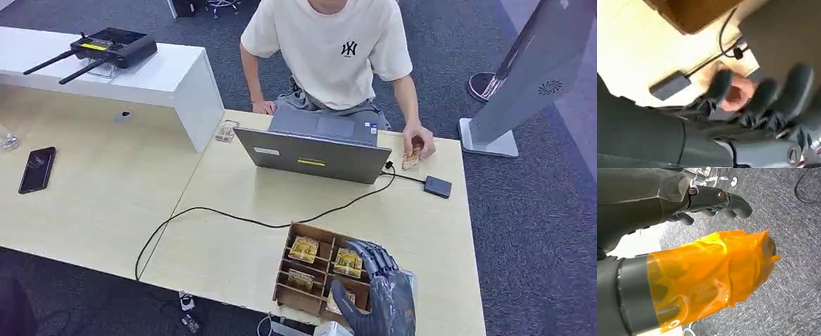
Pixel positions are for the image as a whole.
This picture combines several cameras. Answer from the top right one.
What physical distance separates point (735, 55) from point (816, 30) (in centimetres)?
21.1

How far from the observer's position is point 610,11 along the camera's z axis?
379 mm

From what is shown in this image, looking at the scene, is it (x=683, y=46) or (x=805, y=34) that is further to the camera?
(x=683, y=46)

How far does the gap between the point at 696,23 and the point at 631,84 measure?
31.4cm

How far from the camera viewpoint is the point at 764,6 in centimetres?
49.2

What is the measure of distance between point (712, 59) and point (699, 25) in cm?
32.6

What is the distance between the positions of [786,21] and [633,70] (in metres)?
0.27

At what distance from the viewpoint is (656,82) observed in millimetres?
572

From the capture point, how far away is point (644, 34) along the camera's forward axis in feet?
1.46

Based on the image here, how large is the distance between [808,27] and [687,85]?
0.934ft

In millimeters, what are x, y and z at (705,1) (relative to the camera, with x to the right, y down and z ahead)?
(-3, -75, 258)

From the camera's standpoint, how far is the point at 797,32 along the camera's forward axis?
0.42 metres

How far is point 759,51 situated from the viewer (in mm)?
449

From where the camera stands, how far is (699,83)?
65.0cm

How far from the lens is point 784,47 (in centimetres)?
42.1

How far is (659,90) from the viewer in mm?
571

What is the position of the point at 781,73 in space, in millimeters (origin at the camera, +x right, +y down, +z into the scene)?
(105, -15, 404)

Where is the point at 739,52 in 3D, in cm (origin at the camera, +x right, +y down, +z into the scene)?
(6.2, -6.5, 57.6)

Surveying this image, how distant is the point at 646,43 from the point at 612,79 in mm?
91
